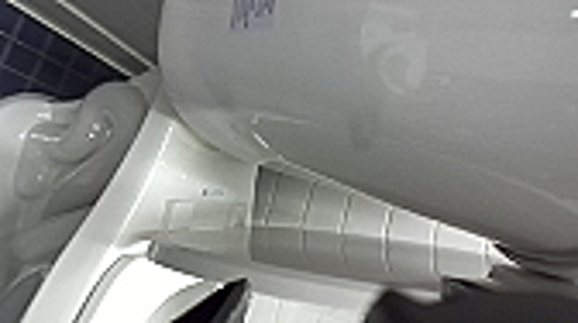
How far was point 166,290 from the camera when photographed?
364 mm

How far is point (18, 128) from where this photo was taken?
49.7cm
